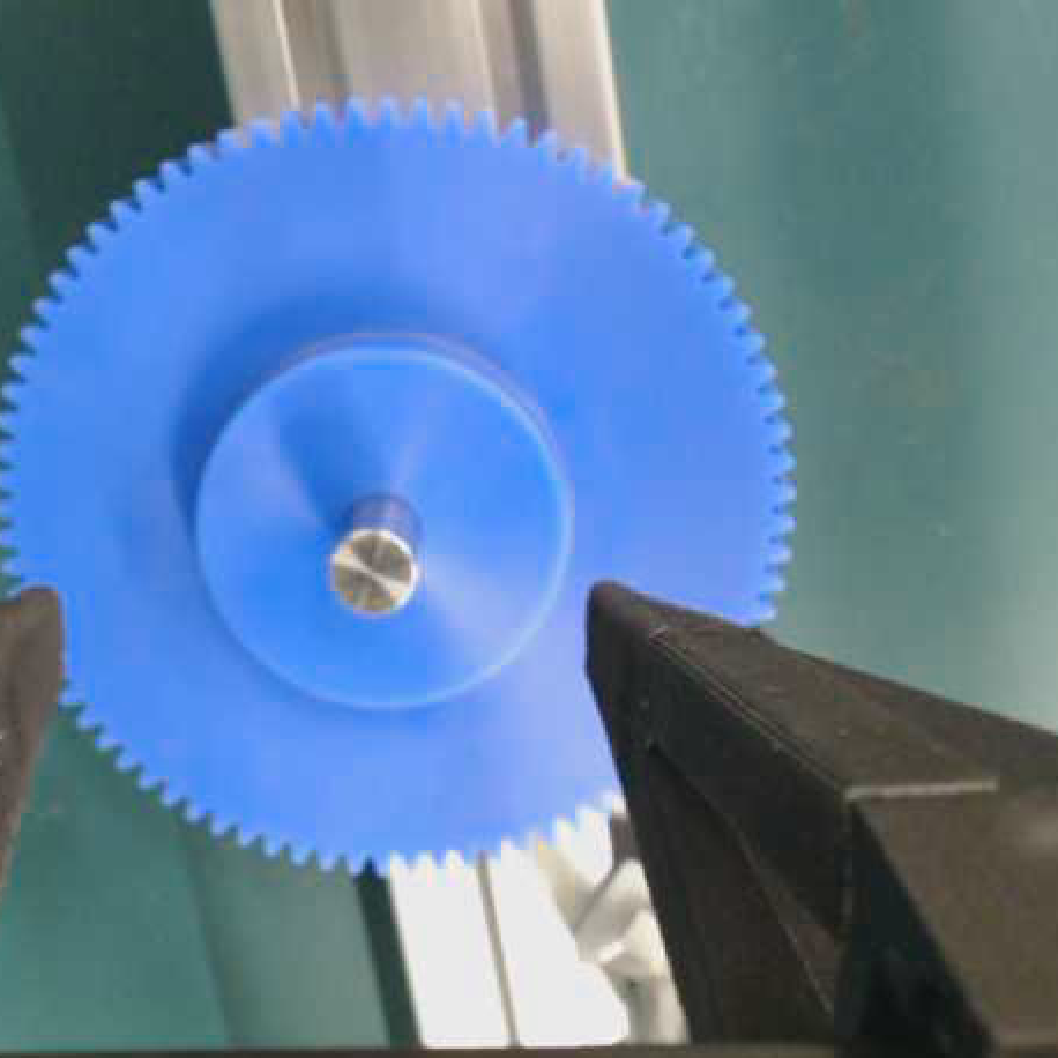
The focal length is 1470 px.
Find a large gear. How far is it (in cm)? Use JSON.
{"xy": [419, 317], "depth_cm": 21.9}
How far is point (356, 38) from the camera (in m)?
0.24
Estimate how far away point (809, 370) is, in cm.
26.9
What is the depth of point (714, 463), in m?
0.22
